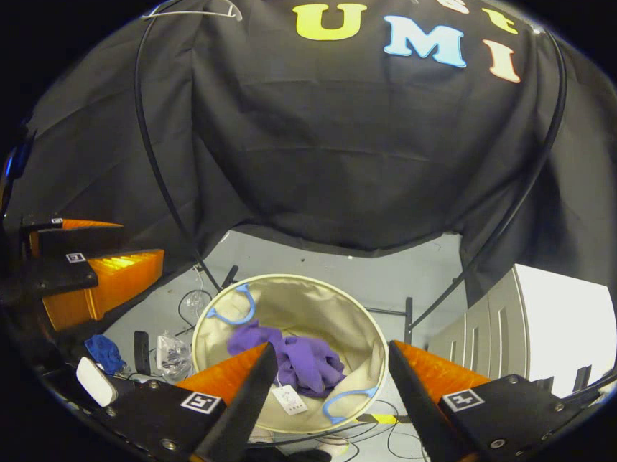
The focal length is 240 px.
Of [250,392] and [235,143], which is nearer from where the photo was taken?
[250,392]

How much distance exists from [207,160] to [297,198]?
0.516 metres

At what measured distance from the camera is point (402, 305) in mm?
1016

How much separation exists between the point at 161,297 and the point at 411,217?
4.490 feet

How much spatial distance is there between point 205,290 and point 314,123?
0.979 metres

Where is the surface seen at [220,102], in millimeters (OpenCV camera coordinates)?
(-414, -659, 833)

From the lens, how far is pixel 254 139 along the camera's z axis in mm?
942

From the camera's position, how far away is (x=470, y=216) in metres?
1.128

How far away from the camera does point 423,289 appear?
42.56 inches

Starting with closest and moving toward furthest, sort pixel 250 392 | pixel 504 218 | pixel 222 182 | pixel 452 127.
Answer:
1. pixel 250 392
2. pixel 504 218
3. pixel 452 127
4. pixel 222 182

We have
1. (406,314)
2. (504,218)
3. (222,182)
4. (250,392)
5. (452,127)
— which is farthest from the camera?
(222,182)

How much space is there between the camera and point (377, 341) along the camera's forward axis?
426 millimetres

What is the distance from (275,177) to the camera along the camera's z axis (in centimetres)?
106.1

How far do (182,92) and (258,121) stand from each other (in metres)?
0.425

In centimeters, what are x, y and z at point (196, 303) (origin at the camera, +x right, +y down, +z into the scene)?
(-53.3, 37.1, 93.6)

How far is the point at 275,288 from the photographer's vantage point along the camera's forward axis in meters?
0.525

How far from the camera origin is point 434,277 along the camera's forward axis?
113.3 centimetres

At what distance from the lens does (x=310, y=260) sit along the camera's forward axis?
1210mm

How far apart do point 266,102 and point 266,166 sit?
1.127 ft

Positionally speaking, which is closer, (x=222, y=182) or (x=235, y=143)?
(x=235, y=143)

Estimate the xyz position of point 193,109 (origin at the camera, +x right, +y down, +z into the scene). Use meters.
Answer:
(-0.566, -0.664, 0.854)

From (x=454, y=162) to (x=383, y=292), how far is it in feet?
2.637

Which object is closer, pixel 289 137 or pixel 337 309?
pixel 337 309
